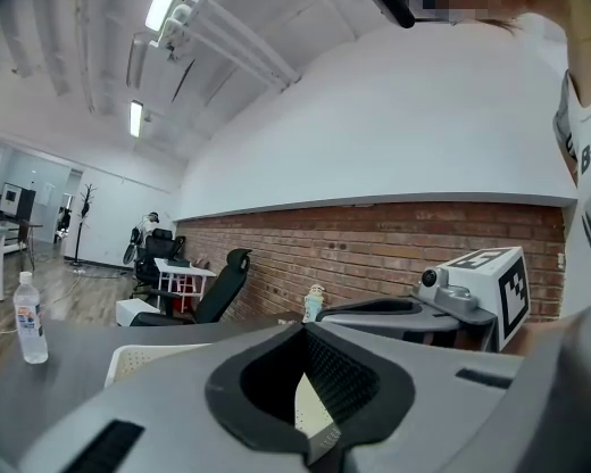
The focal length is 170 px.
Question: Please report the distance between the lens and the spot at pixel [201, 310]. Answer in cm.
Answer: It's 113.4 cm away.

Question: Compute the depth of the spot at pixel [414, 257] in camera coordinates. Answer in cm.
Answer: The depth is 67.5 cm.

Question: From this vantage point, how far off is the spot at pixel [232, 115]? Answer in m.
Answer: Roughly 2.426 m.

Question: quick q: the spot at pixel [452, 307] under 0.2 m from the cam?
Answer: Yes.

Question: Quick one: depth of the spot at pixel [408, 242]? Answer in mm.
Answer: Around 704 mm.

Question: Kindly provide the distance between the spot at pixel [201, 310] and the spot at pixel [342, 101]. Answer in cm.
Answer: roughly 177.7 cm

